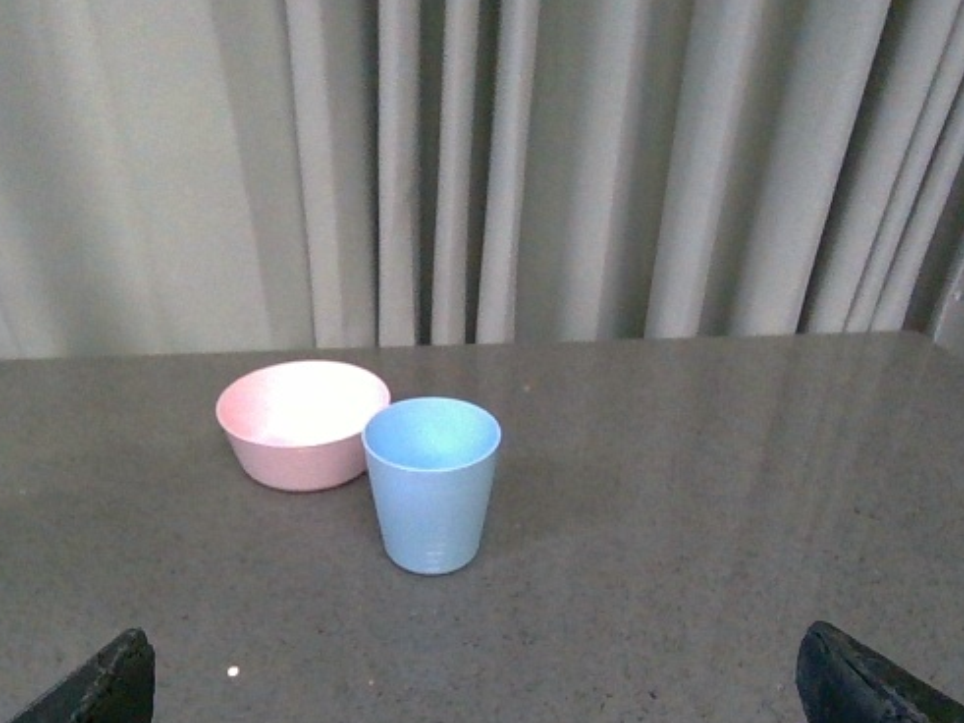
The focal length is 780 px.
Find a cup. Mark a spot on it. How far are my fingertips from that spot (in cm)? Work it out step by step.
Where the fingertips would meet: at (470, 648), depth ≈ 10.0 cm
Cup: at (432, 448), depth ≈ 46.9 cm
Ahead = object depth - fingertip depth = 46.9 - 10.0 = 36.9 cm
Right of the fingertips ≈ 0.6 cm
Down from the fingertips ≈ -3.7 cm
Total distance = √(ahead² + right² + down²) = √(36.9² + 0.6² + (-3.7)²) = 37.1 cm
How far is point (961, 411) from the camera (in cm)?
60.7
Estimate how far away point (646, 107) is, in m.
0.626
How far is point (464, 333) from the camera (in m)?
0.724
